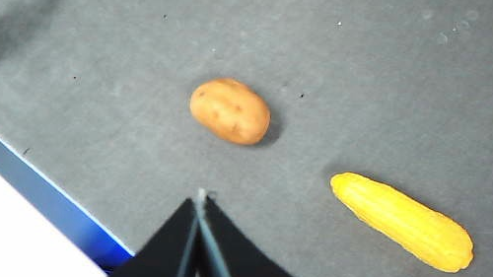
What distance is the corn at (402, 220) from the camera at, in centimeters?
About 40 centimeters.
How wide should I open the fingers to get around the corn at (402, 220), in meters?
Probably around 0.04 meters.
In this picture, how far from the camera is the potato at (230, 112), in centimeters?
The camera is 46 centimeters from the potato at (230, 112).
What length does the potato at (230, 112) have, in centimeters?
Somewhere around 9 centimeters.
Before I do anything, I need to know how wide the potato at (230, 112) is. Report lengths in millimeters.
It measures about 61 millimeters.
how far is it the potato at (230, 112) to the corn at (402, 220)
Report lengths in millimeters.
About 189 millimeters, straight-line.
